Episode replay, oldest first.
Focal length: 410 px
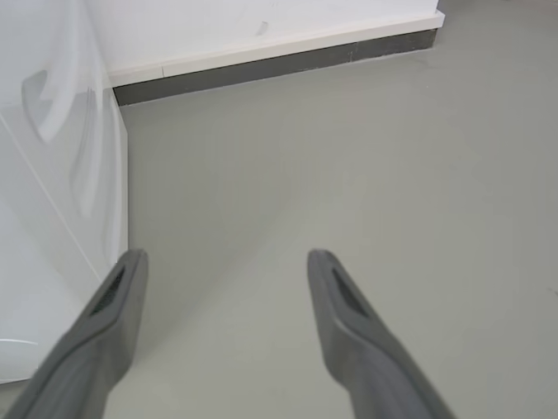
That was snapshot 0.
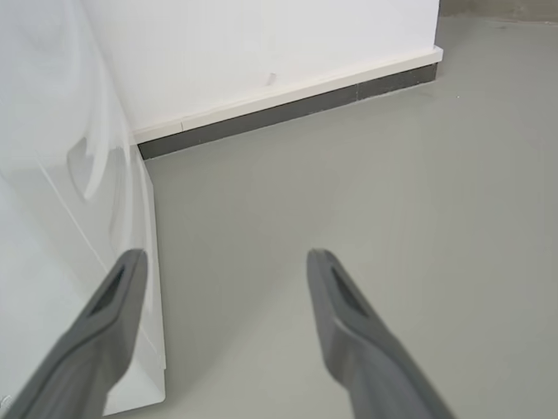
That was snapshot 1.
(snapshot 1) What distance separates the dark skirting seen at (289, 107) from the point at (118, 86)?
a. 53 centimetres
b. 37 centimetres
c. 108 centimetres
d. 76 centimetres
b
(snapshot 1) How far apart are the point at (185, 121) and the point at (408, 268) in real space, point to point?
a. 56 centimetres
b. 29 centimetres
a
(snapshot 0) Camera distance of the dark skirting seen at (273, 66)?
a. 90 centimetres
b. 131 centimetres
a
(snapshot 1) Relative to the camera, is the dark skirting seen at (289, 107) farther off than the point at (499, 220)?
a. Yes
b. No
a
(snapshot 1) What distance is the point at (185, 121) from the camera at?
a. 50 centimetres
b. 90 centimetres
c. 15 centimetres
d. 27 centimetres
b
